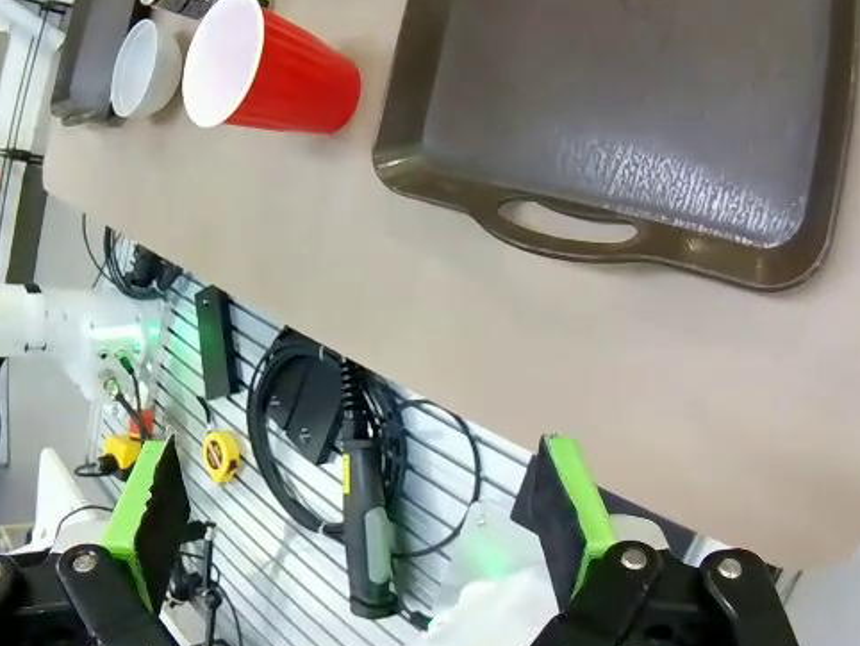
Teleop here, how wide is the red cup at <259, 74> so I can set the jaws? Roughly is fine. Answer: Just about 8 centimeters.
